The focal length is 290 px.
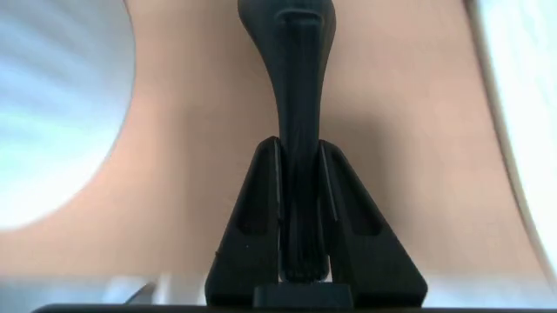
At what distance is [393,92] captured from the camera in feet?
0.529

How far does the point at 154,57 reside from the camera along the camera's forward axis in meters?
0.180

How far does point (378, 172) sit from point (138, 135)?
0.468 feet

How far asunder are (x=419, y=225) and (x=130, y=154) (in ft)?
0.557

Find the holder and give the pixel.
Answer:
[53, 113]

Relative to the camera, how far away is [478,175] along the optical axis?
148 mm

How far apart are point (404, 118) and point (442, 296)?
0.095 m

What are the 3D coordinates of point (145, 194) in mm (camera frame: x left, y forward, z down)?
(78, 167, 22)

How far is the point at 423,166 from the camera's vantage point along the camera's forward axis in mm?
153

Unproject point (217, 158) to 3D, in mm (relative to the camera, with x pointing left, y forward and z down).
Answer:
(35, 166, 1)

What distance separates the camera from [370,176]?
0.155 metres

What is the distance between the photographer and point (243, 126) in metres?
0.168

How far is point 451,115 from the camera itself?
0.155m

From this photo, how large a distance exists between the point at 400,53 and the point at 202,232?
15.4 cm

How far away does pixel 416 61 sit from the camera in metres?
0.163
